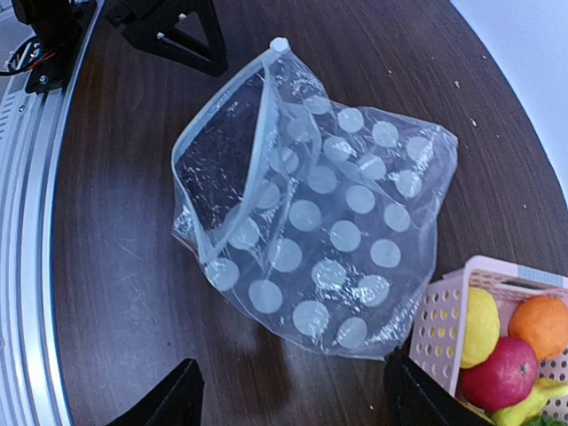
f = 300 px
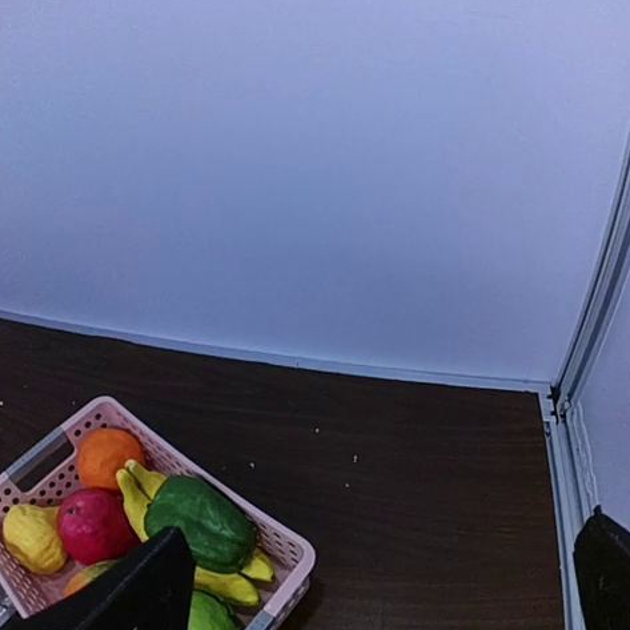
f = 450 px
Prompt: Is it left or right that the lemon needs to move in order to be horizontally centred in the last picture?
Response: right

